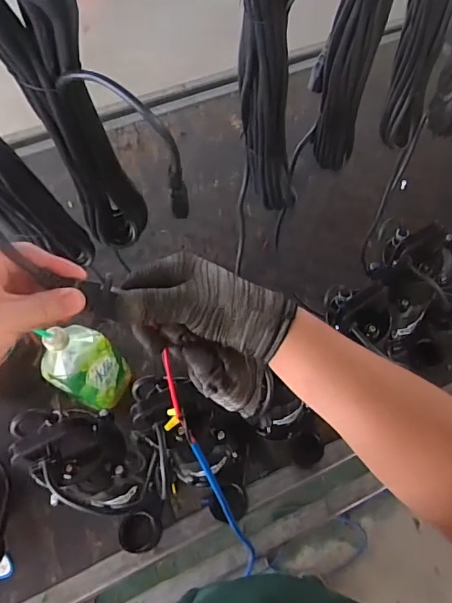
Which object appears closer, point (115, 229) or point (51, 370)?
point (115, 229)

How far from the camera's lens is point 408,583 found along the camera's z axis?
1.300 meters

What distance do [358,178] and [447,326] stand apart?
0.465 meters

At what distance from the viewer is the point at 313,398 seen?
41.7cm

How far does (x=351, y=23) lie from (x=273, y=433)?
0.569 meters

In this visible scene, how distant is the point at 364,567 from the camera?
4.572 feet

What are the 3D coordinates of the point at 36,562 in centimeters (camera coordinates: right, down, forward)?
(-27.9, 39.3, 74.8)

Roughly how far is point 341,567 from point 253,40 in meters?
1.511

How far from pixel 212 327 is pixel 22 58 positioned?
0.816ft

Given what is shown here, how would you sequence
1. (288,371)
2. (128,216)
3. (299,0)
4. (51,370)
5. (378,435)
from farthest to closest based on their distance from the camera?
(299,0), (51,370), (128,216), (288,371), (378,435)

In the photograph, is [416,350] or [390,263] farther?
[416,350]

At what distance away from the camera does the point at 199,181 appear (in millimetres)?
1109

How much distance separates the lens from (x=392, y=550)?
1338mm

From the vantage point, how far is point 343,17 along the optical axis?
43.9 cm

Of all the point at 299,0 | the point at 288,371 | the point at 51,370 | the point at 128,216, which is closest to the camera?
the point at 288,371

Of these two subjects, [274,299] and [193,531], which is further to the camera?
[193,531]

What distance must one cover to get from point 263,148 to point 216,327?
9.72 inches

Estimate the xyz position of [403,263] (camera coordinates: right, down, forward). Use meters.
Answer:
(0.250, -0.052, 0.610)

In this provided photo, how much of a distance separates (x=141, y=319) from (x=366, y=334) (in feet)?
1.035

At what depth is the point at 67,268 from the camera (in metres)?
0.396

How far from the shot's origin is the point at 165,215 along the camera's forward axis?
1.035 m

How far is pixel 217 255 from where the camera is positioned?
39.23 inches

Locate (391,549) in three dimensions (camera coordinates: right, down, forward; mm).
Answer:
(503, 747, 1339)
